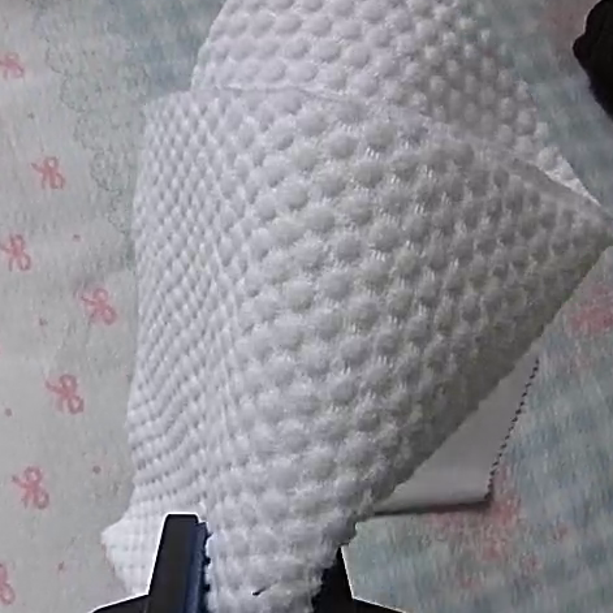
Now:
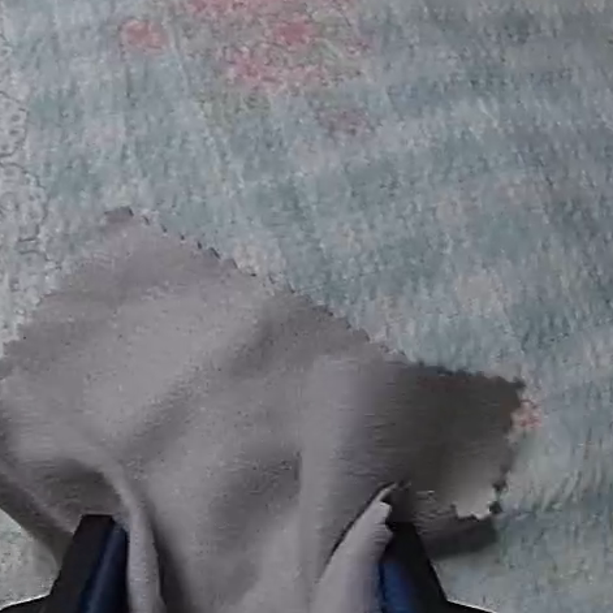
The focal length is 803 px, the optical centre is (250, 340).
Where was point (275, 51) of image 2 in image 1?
hidden
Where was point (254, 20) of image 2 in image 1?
hidden
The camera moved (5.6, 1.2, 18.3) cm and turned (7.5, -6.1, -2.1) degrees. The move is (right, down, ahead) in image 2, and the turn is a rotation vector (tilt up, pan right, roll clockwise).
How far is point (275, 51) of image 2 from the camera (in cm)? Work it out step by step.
Match in image 1: hidden, so can't triangulate
Depth: about 16.5 cm
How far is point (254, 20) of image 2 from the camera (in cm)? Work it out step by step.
Match in image 1: hidden, so can't triangulate
Depth: about 16.9 cm
